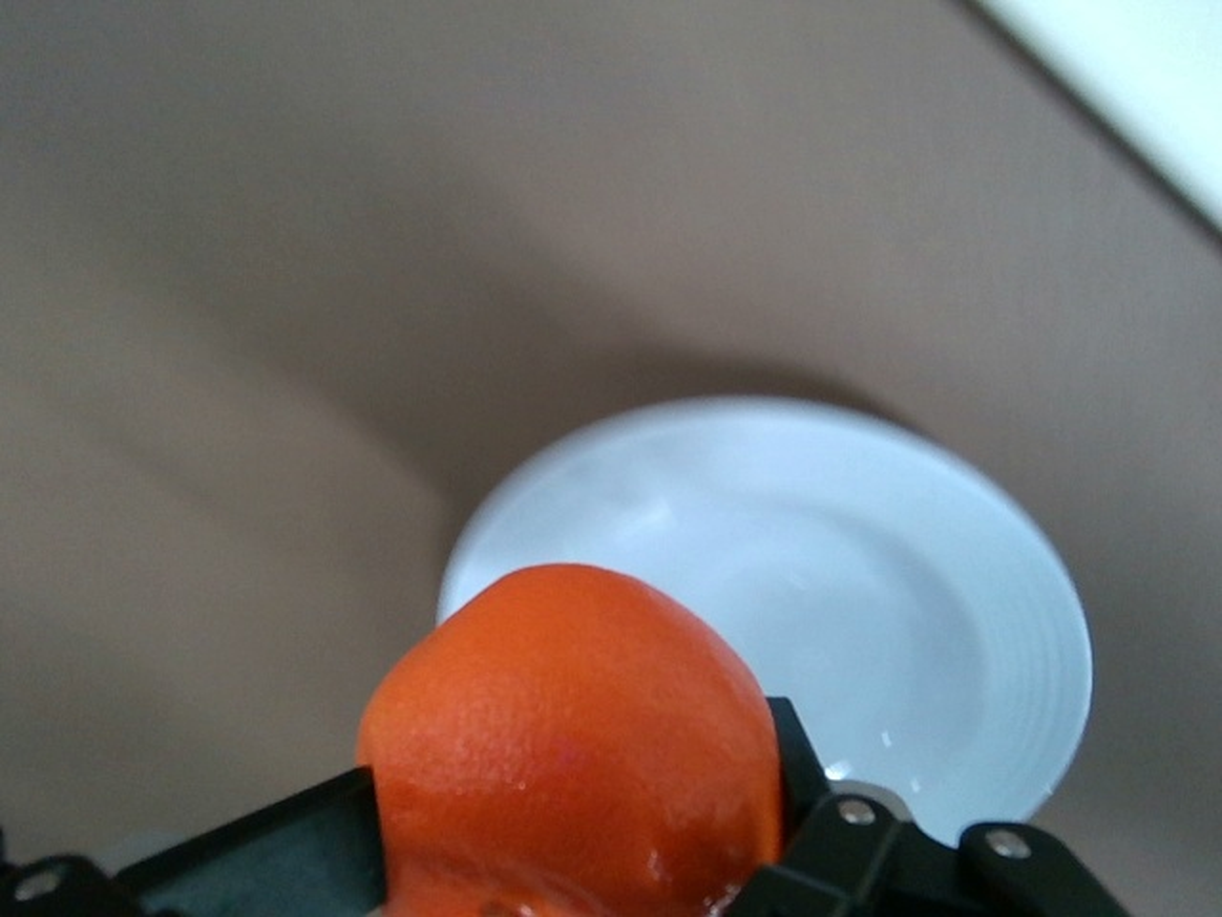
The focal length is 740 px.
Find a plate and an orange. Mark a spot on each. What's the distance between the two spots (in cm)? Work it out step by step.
Plate: at (888, 593), depth ≈ 25.2 cm
Orange: at (569, 746), depth ≈ 11.4 cm
Difference across the image ≈ 10.0 cm
Depth difference = 25.2 - 11.4 = 13.8 cm
Straight-line distance = sqrt(difference across the image^2 + depth difference^2) = sqrt(10.0^2 + 13.8^2) = 17.0 cm
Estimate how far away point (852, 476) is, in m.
0.226
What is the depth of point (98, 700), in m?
0.361
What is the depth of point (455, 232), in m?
0.232
